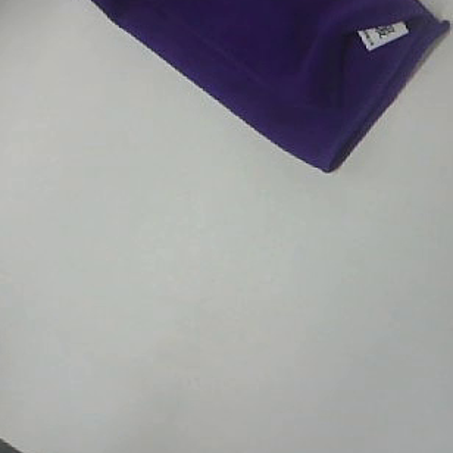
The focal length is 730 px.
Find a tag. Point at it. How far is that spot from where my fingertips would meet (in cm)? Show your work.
Where the fingertips would meet: at (248, 332), depth ≈ 12.0 cm
Tag: at (375, 37), depth ≈ 39.8 cm
Forward = object depth − fingertip depth = 39.8 − 12.0 = 27.8 cm
Right of the fingertips ≈ 6.9 cm
Down from the fingertips ≈ -8.7 cm
Straight-line distance = √(forward² + right² + down²) = √(27.8² + 6.9² + (-8.7)²) = 29.9 cm
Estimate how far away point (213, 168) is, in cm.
44.5
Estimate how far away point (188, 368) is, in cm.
44.5
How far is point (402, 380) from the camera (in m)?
0.407
